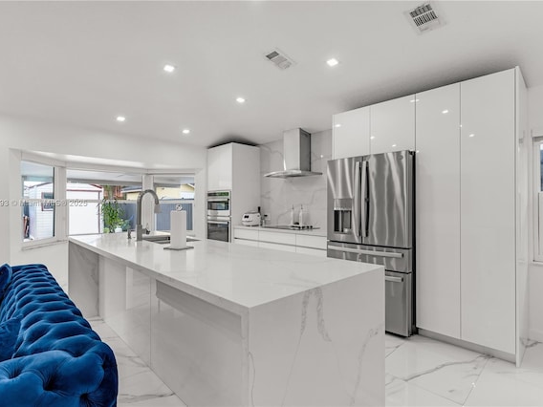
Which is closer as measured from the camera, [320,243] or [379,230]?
[379,230]

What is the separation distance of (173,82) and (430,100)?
2416 mm

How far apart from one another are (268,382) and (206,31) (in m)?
2.19

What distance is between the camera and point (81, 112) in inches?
143

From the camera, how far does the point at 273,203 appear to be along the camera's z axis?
17.2ft

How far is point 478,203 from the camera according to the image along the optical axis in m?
2.52

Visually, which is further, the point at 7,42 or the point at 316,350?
the point at 7,42

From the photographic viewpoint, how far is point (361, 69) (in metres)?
2.69

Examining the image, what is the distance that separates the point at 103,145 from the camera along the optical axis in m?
4.33

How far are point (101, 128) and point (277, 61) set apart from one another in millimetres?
2893

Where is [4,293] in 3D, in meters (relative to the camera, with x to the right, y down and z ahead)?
(-1.60, 0.54, 1.85)

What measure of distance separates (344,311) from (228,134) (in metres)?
3.97

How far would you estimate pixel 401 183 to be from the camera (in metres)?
2.81

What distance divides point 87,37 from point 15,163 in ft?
7.59

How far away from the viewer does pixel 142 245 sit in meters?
2.31

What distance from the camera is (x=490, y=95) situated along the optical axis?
2.47 m

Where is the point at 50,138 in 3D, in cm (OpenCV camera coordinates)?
(-275, -81, 383)

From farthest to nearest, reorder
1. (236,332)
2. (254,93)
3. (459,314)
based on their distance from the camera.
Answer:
(254,93) > (459,314) > (236,332)

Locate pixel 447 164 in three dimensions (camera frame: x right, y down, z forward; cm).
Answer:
(154, -34, 269)

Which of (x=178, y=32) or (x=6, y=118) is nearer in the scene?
(x=178, y=32)

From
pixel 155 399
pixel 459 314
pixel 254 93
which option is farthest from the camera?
pixel 254 93

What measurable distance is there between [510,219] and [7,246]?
16.2ft

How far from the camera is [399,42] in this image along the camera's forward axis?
2290 millimetres
